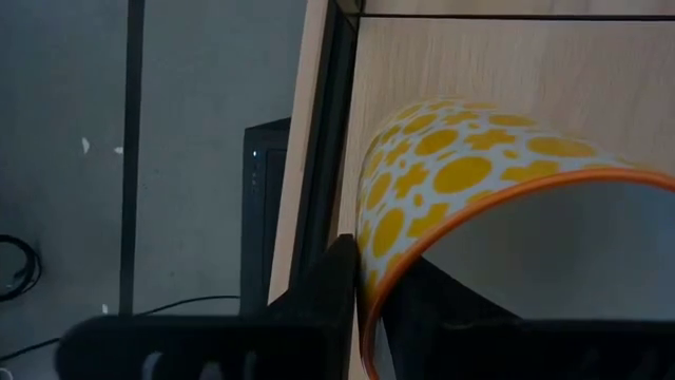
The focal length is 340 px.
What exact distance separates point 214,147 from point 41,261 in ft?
3.58

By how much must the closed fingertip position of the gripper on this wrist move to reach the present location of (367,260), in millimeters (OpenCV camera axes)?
(-3, -2, -20)

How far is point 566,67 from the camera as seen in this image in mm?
160

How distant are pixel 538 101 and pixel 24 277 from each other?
2.13 meters

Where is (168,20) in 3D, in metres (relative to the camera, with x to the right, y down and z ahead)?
(-0.608, -0.612, 1.197)

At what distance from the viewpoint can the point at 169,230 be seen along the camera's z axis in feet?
4.38

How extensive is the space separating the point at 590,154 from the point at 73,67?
1.75 m

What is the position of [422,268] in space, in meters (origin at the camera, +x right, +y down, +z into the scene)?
(0.019, 0.017, 0.080)

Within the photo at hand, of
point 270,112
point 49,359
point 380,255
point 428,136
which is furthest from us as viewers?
point 49,359

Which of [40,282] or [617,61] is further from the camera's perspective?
[40,282]

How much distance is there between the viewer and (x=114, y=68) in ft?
4.23

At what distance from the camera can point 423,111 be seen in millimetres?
134

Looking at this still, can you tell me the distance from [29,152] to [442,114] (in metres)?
1.94

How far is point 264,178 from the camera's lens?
63.4 centimetres

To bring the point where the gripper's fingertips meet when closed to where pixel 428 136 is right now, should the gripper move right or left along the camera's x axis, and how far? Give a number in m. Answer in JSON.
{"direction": "right", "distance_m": 0.018}

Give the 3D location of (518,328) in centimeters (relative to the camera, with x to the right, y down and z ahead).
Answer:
(2.0, 1.5, 3.7)

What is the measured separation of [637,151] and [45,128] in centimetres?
188.9

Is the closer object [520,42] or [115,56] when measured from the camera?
[520,42]

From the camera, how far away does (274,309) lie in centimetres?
6.2

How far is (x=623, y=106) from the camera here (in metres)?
0.16

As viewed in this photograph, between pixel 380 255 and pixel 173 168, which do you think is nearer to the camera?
pixel 380 255

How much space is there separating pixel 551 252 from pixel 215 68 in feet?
4.11

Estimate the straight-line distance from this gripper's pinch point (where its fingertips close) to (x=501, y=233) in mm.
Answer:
62

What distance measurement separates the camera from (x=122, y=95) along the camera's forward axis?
4.254 feet

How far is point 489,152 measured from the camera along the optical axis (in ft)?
0.29

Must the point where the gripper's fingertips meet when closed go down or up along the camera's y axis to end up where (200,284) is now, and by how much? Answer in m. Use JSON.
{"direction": "down", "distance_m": 0.337}

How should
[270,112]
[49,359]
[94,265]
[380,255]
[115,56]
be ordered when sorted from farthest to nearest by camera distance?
[49,359] > [94,265] > [115,56] > [270,112] > [380,255]
